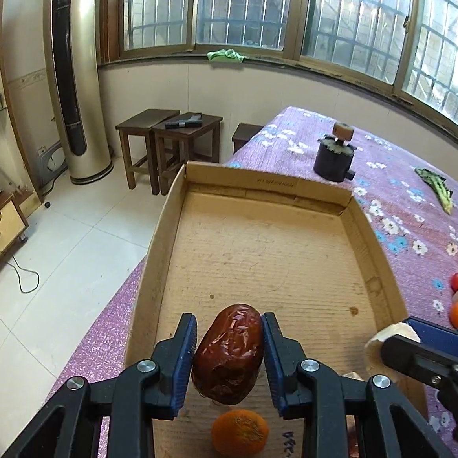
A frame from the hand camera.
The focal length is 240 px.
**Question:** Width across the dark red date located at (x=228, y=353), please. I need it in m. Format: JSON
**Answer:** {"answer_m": 0.029}

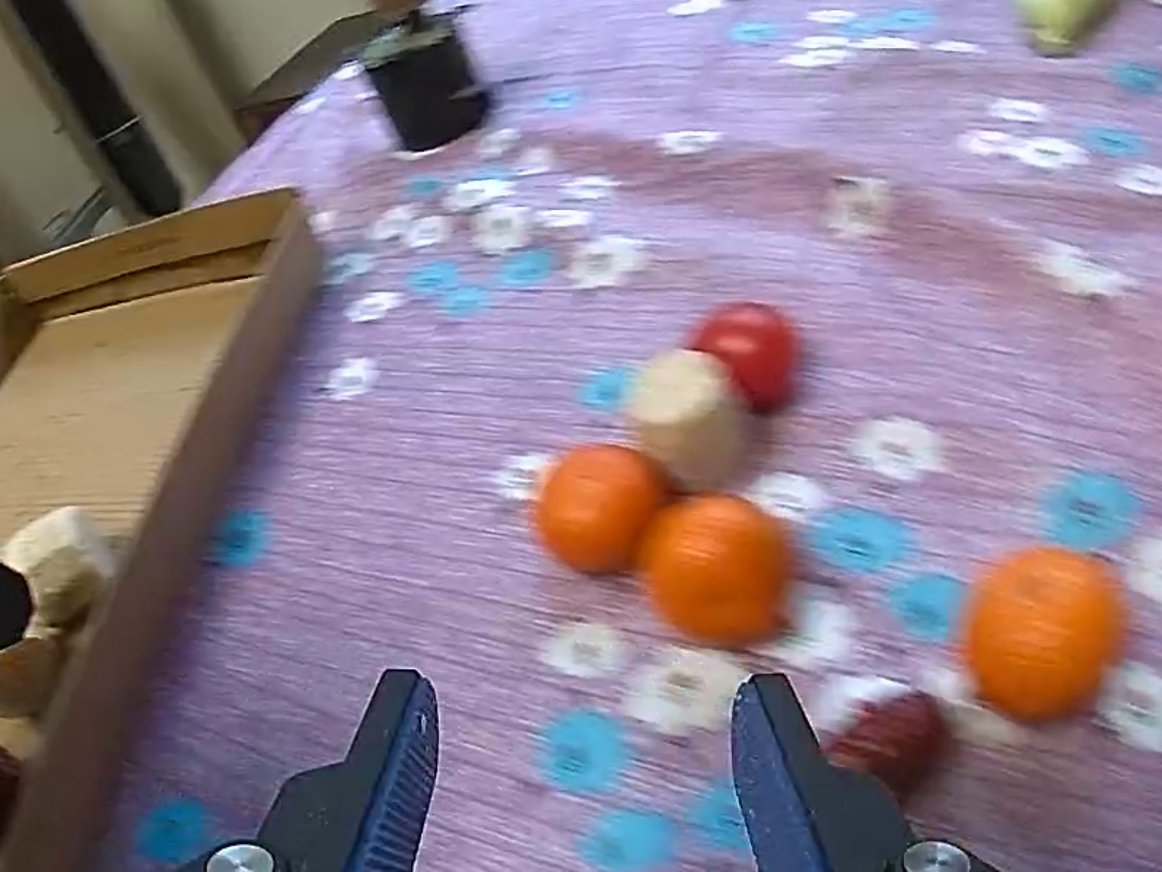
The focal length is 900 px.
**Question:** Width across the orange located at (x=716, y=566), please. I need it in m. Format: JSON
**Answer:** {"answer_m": 0.035}

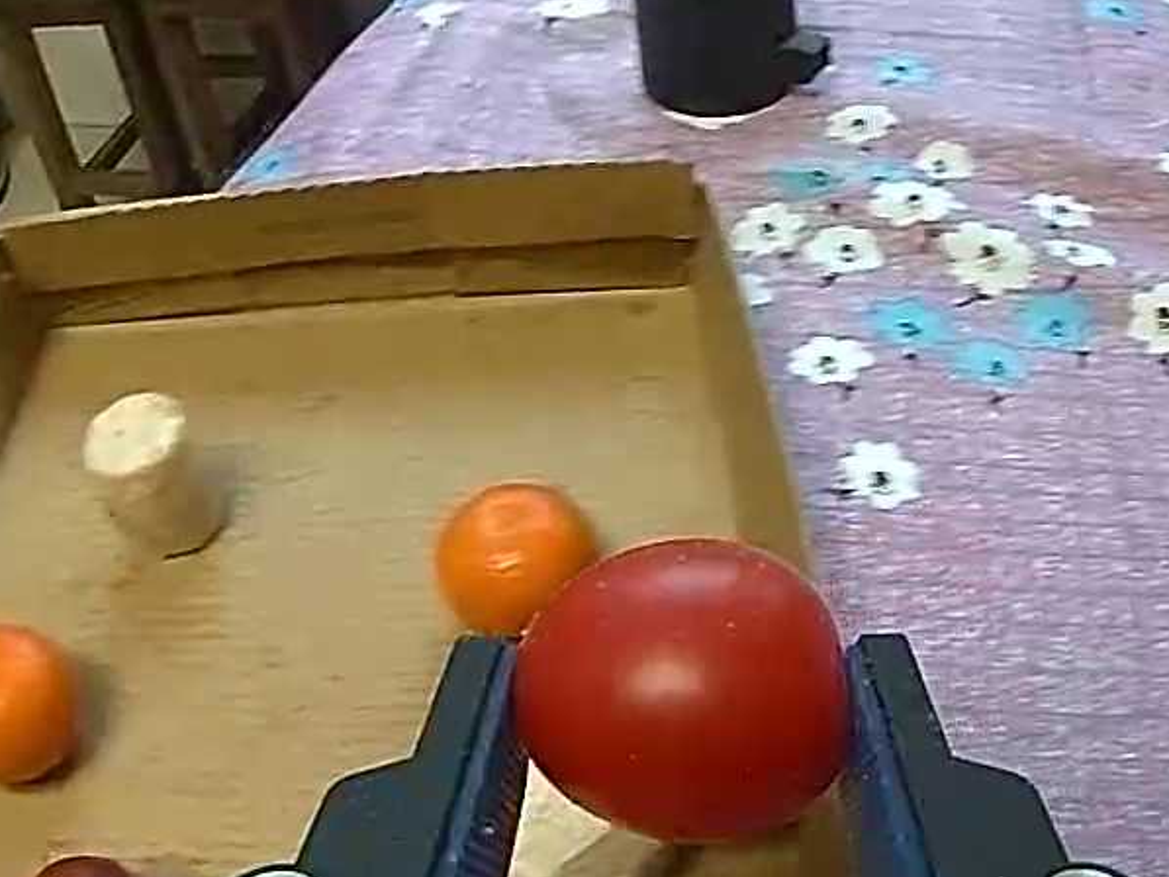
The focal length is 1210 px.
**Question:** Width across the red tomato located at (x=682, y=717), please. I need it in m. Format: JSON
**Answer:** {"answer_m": 0.031}

